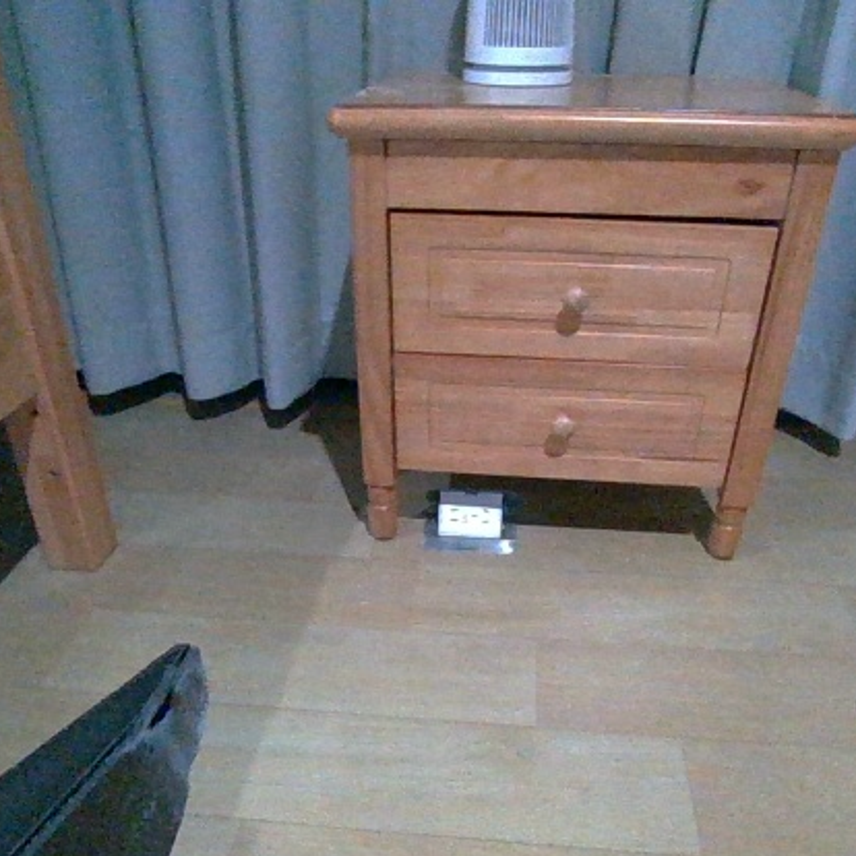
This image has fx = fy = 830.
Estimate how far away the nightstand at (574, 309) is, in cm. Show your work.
Real span ≈ 43.4 cm
Endpoints: (357, 298), (796, 322)
Span in the image = √((796 − 357)² + (322 − 298)²) = 440 px
Depth = focal length × real span ÷ span in the image = 830 × 43.4 ÷ 440 = 81.9 cm
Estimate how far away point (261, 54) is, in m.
0.976
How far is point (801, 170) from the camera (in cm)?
73.7
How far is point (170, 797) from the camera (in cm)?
9.1
